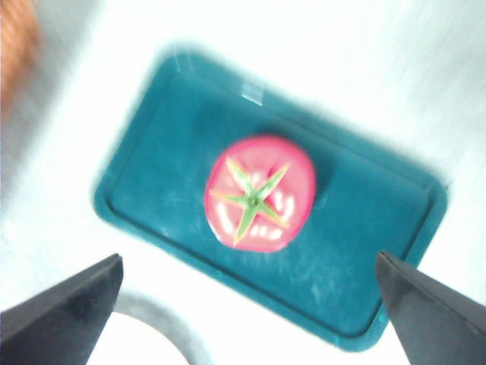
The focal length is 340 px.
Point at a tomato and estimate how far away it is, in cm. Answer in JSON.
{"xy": [260, 188], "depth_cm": 21.4}
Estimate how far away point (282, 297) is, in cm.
28.0
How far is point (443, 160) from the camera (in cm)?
27.8
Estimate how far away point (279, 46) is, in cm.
27.9
